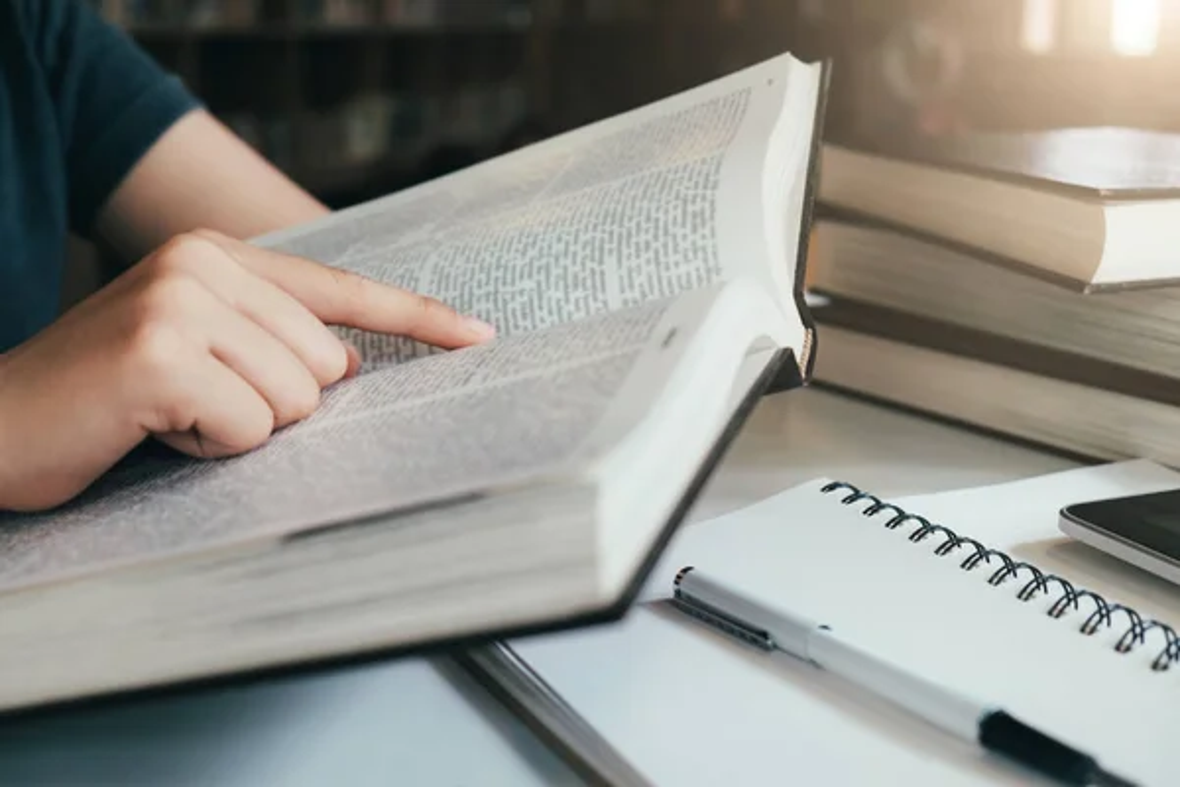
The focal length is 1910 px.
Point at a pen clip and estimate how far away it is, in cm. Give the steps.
Pixel: (722, 620)
Edge pixels: (673, 597), (775, 648)
Apparent size = sqrt((775 - 673)^2 + (648 - 597)^2) = 114 px
Actual size ≈ 3.2 cm
Distance from the camera = focal length * actual size / apparent size = 1910 * 3.2 / 114 = 53.6 cm
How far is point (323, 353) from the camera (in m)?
0.549
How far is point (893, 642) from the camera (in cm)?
52.0
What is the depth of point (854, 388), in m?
0.776
